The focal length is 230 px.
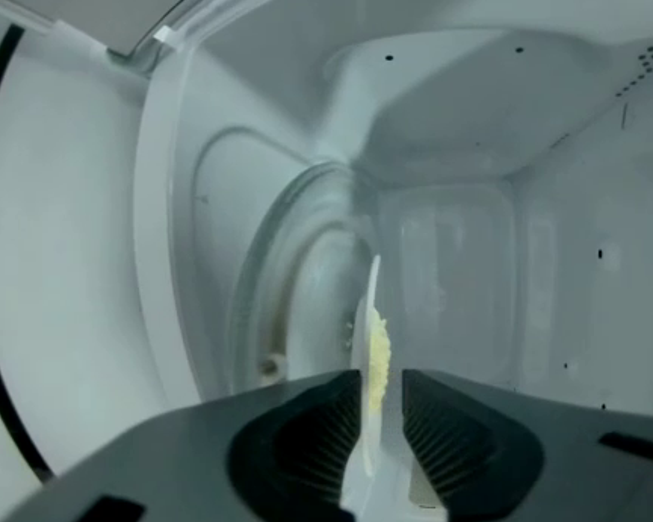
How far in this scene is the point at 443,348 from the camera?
0.826 ft

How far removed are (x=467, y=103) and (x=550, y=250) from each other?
0.508ft

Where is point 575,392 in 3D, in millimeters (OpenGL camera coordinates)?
(199, -115, -102)

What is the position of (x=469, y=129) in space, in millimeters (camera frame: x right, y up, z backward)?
(103, 102, -136)

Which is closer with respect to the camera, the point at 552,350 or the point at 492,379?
the point at 552,350

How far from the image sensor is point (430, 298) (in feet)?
0.835

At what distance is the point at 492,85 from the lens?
0.272ft

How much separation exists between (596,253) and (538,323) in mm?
114

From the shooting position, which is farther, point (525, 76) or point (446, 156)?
point (446, 156)

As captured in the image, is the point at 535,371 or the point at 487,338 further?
the point at 487,338

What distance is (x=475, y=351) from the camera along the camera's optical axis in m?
0.233

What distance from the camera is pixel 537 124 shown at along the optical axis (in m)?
0.100

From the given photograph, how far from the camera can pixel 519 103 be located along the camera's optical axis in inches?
3.48

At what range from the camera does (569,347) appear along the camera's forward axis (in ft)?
0.387

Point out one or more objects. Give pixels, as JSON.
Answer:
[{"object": "plate", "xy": [363, 339]}, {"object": "glass turntable", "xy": [281, 285]}]

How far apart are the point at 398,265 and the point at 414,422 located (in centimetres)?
20.1

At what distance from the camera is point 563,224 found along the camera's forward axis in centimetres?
12.3

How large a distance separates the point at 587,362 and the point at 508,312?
119 mm
